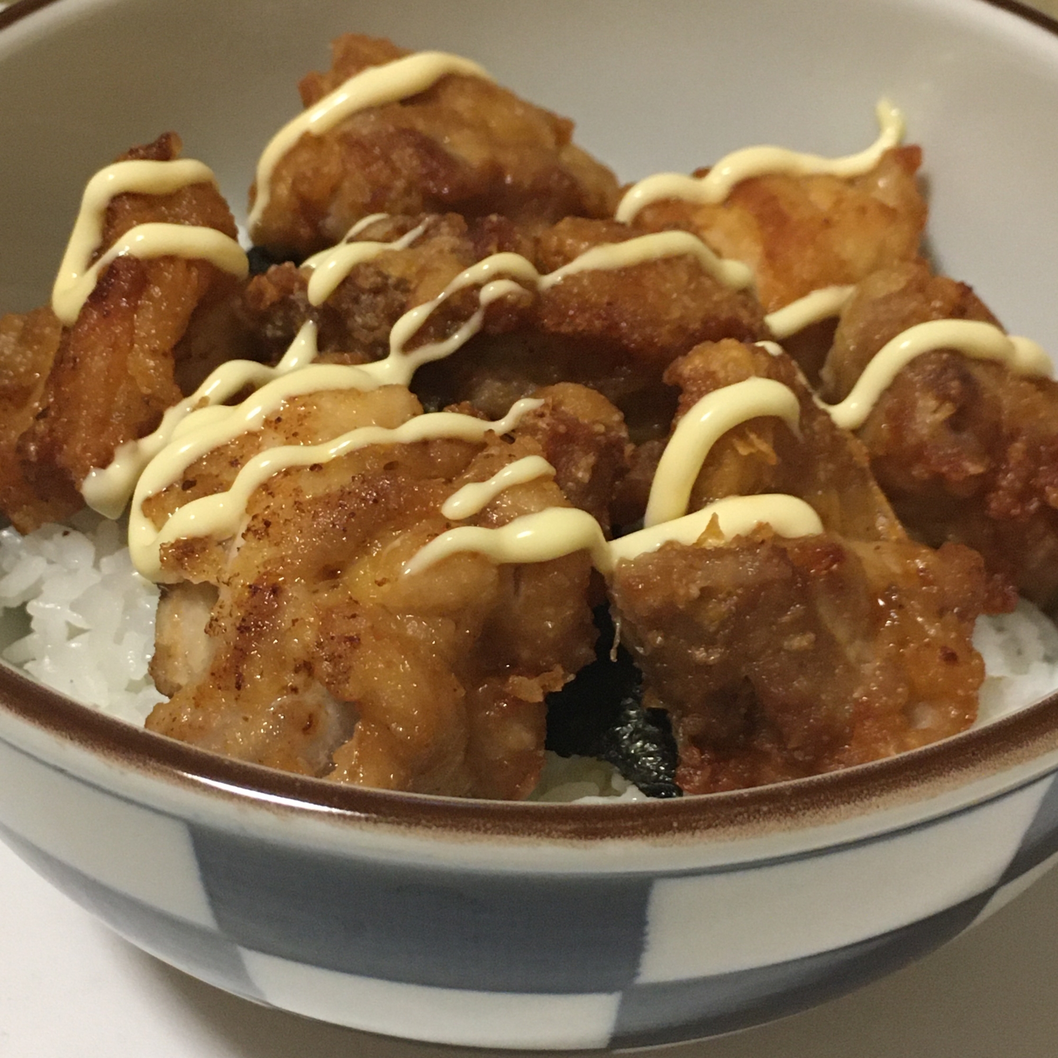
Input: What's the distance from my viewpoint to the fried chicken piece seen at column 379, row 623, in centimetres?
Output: Approximately 18.2 centimetres.
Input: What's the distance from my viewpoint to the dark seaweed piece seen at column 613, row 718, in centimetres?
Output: Approximately 21.4 centimetres.
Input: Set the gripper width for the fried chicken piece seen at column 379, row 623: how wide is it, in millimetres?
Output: About 58 millimetres, judging by the image.
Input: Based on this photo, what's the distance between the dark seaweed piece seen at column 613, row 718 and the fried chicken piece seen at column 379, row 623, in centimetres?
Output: About 4.4 centimetres apart.
